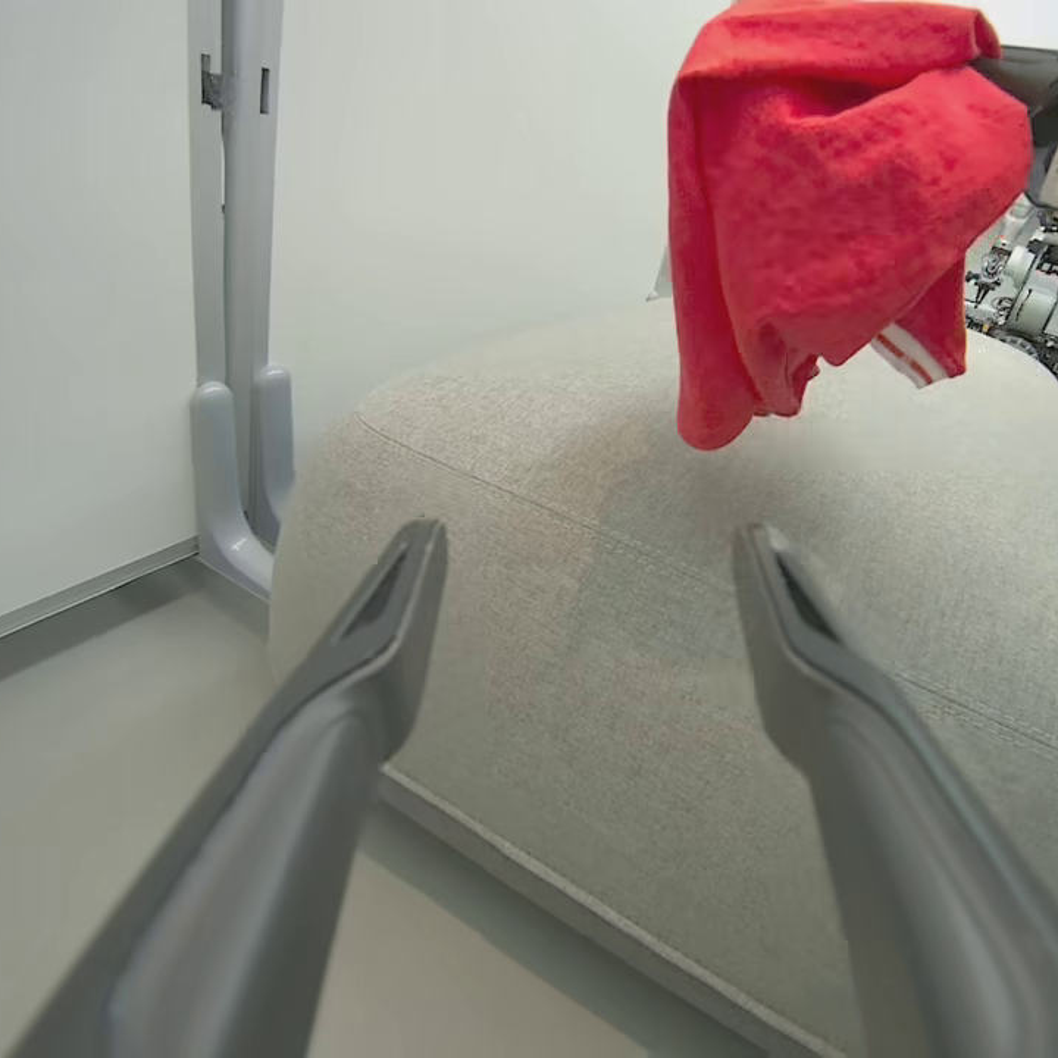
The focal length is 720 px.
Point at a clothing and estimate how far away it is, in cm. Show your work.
Position in the image: (850, 141)
Edge pixels: (670, 225), (995, 220)
Span in pixels = √((995 - 670)² + (225 - 220)²) = 325 px
True span ≈ 10.6 cm
Depth = focal length · true span / span in pixels = 720 · 10.6 / 325 = 23.5 cm
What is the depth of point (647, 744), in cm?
35.9
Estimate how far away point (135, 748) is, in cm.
56.2
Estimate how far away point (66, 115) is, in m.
0.46
